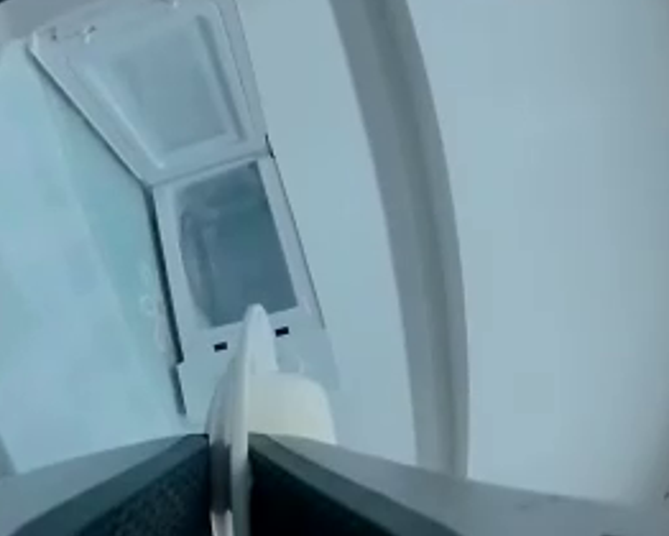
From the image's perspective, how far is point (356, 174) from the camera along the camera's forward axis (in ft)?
3.92

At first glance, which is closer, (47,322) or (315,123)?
(47,322)

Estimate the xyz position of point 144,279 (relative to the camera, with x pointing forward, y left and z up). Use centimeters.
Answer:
(56.0, 29.9, -2.1)

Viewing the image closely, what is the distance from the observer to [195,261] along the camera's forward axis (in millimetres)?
668

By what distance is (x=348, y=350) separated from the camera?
136.3 cm

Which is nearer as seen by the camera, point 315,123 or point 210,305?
point 210,305

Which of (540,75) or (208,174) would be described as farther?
(540,75)

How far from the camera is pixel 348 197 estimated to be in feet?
3.97

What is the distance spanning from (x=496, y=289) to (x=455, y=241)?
220 mm

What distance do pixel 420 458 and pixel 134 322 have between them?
58.71 inches

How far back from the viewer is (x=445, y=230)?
122.4cm

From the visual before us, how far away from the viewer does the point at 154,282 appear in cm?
59.9

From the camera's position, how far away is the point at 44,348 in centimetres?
27.0

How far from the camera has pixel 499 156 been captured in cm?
112.1

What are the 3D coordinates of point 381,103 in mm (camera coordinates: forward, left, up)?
(1148, -159, 499)

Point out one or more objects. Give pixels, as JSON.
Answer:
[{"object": "plate", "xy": [241, 409]}]

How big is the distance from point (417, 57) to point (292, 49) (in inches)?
14.09

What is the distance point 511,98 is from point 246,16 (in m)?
0.81
